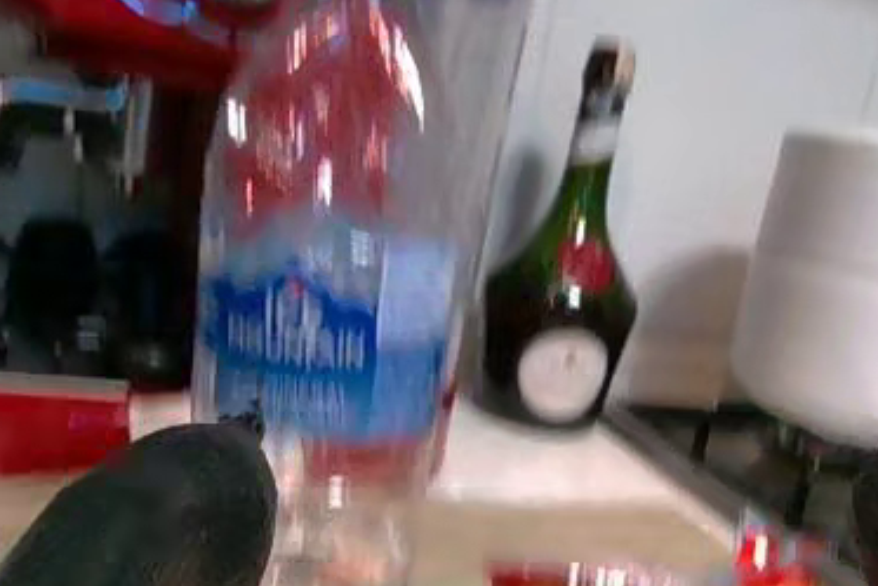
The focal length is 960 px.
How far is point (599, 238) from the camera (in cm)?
58.3
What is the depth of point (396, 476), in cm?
22.7
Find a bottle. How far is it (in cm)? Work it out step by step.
Pixel: (328, 215)
Endpoints: (200, 266), (456, 280)
Apparent span = sqrt((456 - 200)**2 + (280 - 266)**2) = 256 px
Actual span ~ 5.9 cm
Distance from the camera = focal length * actual span / apparent span = 960 * 5.9 / 256 = 22.1 cm
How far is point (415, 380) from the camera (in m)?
0.216
